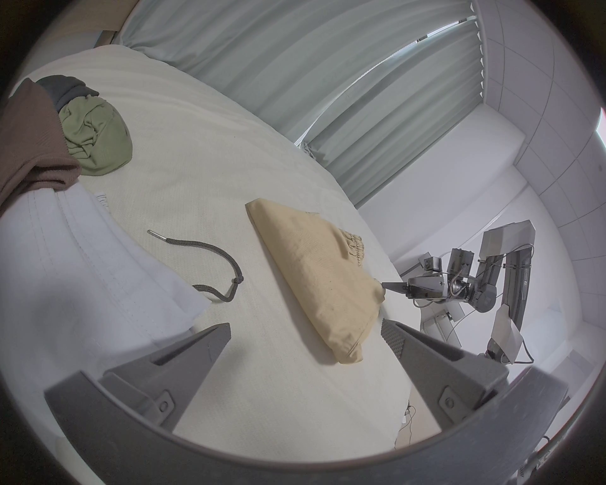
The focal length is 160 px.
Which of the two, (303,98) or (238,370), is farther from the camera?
(303,98)

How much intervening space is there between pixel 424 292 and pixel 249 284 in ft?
1.14

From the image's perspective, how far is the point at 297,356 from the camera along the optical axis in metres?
0.15

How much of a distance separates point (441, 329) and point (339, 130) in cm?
256.8

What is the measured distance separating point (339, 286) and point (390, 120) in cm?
173.8

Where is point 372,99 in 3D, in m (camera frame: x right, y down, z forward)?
(0.547, -1.132, 0.970)

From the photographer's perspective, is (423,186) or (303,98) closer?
(303,98)

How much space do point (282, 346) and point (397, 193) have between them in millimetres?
2366

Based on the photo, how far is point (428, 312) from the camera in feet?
6.46

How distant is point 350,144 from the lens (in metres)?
1.35

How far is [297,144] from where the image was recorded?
3.943 feet

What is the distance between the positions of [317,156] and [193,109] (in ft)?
4.00

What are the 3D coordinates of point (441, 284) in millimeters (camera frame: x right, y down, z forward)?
(254, 76, 239)

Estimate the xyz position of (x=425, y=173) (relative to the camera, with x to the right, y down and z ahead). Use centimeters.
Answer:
(164.0, -92.3, 176.3)

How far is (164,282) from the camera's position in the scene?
0.08 meters

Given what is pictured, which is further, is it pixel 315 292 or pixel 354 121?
pixel 354 121

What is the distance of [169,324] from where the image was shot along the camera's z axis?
0.07 metres

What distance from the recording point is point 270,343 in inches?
5.66

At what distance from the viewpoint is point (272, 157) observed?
1.611ft

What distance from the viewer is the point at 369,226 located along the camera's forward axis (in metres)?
2.19

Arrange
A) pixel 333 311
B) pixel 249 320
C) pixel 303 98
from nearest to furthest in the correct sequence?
pixel 249 320, pixel 333 311, pixel 303 98

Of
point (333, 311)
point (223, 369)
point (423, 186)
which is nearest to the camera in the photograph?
point (223, 369)

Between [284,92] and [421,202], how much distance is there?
2.05 meters
